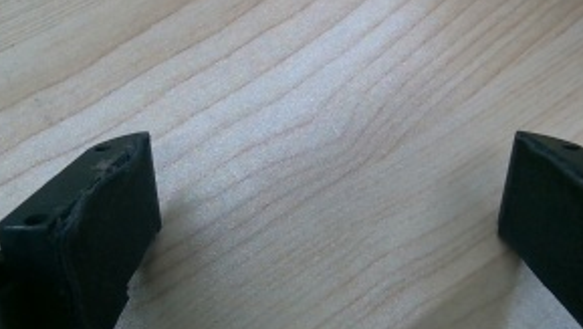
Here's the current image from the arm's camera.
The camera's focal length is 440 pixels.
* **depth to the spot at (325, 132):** 11 centimetres
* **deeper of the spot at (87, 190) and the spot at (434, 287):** The spot at (434, 287)
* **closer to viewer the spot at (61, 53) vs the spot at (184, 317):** The spot at (184, 317)
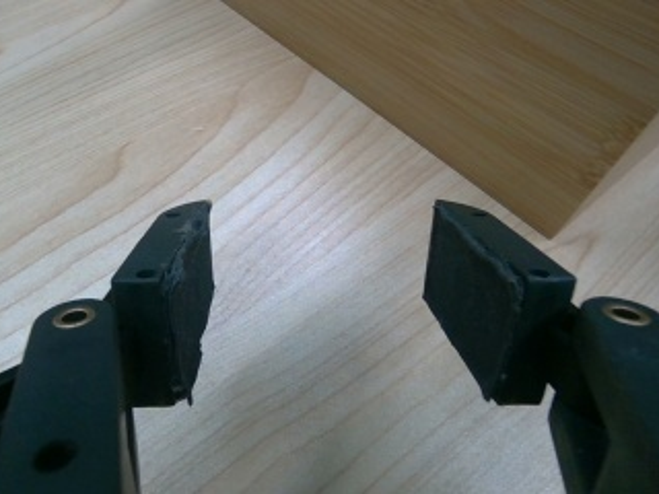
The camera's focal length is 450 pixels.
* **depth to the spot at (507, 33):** 12 centimetres
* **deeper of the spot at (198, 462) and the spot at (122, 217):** The spot at (122, 217)
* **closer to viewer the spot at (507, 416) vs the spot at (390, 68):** The spot at (507, 416)
